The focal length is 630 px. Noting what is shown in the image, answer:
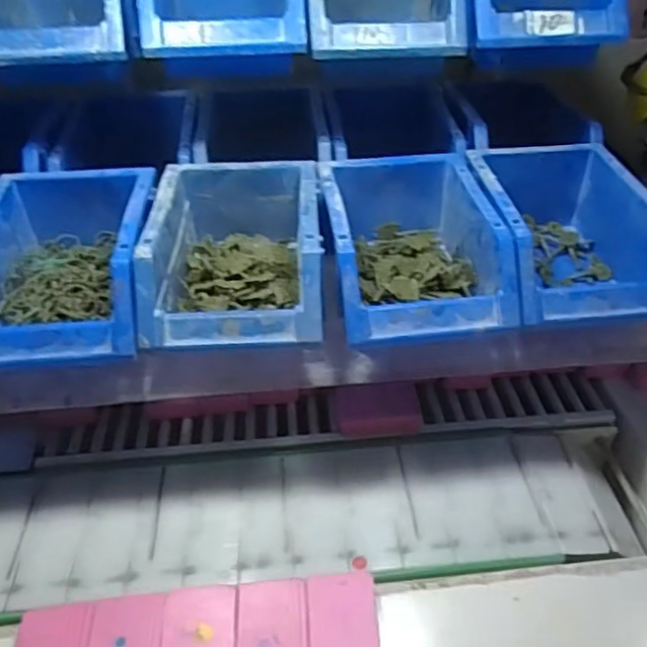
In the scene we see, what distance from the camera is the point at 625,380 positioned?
1.902 feet

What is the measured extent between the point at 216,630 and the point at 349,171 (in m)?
0.359

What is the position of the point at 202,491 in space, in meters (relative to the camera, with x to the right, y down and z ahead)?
(-0.093, 0.131, 0.490)

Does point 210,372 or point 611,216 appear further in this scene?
point 611,216

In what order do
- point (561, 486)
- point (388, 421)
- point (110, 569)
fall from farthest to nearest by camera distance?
1. point (388, 421)
2. point (561, 486)
3. point (110, 569)

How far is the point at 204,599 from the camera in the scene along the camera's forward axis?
405 mm

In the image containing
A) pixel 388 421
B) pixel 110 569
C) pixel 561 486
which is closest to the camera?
pixel 110 569

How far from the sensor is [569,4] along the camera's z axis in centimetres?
57.2

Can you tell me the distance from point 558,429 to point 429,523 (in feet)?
0.519

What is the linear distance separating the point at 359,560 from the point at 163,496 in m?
0.160

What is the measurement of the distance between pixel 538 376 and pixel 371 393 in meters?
0.163

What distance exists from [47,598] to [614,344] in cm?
43.8

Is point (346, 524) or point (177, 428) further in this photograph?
point (177, 428)

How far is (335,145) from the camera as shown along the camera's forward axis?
22.74 inches

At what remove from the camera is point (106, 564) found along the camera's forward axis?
44.3 centimetres

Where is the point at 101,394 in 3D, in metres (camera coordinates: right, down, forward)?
(-0.154, 0.049, 0.445)

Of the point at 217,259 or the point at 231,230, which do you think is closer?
the point at 217,259

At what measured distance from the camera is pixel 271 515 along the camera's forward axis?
0.471 meters

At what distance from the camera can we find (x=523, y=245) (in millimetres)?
437

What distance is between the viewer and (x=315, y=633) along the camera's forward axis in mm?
389

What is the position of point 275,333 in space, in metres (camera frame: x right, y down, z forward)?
(-0.032, 0.007, 0.426)

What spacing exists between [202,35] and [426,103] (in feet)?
0.939

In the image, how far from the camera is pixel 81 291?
1.580 feet
